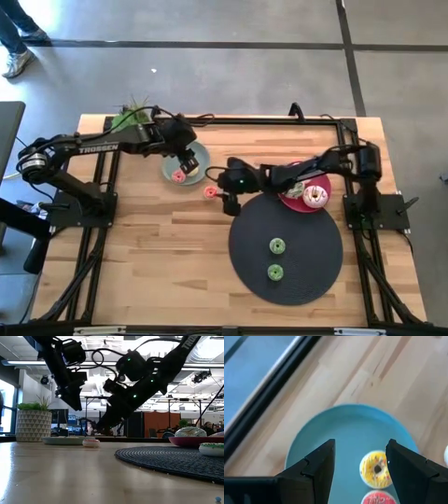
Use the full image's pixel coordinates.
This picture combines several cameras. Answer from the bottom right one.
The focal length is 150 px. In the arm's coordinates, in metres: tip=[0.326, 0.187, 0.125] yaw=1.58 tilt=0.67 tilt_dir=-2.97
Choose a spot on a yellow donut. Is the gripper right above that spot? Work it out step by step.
Yellow donut: pixel (376, 469)
Going straight down, the gripper lands at: (366, 458)
Offset right in the picture ≈ 0.013 m
Offset up in the picture ≈ -0.014 m
Picture right, in the arm's axes = (cos(yaw), sin(yaw)) = (cos(1.58), sin(1.58)) = (-0.009, 1.000)
Picture up, in the arm's axes = (-sin(yaw), cos(yaw)) = (-1.000, -0.009)
Move = offset right × picture right + offset up × picture up = 0.013 × (-0.009, 1.000) + (-0.014) × (-1.000, -0.009) = (0.014, 0.013) m
Goal = tip + move = (0.326, 0.187) + (0.014, 0.013) = (0.340, 0.200) m
Length of the move = √(0.014² + 0.013²) = 0.019 m
Lined up (within 0.02 m)? 0.019 < 0.02, so yes
